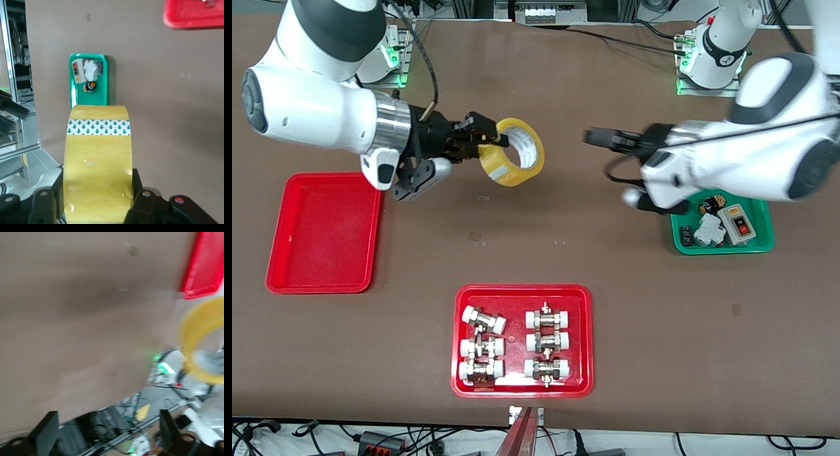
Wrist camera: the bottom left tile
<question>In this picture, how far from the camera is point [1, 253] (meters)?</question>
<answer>Looks like 0.377 meters.</answer>
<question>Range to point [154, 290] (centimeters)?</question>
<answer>It's about 65.5 centimeters away.</answer>
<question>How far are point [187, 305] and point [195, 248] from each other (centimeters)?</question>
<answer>My estimate is 25.4 centimeters.</answer>
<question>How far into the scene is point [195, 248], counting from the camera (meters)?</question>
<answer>Depth: 0.641 meters.</answer>
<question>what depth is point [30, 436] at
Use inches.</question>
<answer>Its depth is about 4.6 inches.</answer>
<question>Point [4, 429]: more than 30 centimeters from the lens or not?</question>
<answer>yes</answer>
